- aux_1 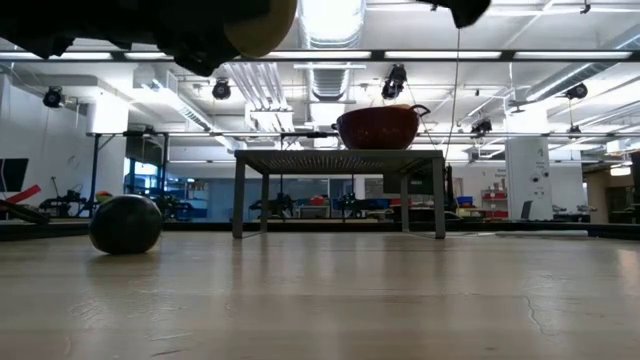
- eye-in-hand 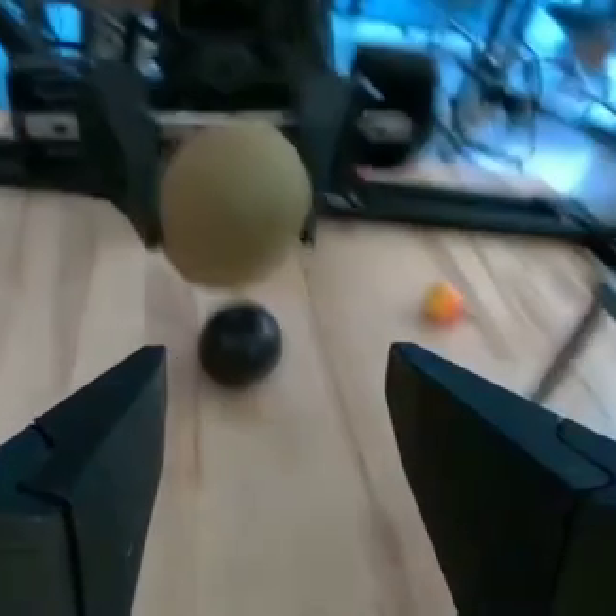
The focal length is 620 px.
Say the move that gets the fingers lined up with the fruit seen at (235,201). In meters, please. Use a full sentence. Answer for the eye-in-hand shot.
The end effector points straight at the fruit seen at (235,201) after shifting 0.010 meters to the left and 0.010 meters up.
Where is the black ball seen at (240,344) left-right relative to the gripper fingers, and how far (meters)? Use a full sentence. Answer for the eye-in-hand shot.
I need to move sideways to line up with the black ball seen at (240,344), and the move is 0.006 meters to the left.
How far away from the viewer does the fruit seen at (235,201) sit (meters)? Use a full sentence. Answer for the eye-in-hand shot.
Judging by eye, the fruit seen at (235,201) is 0.188 meters from the camera.
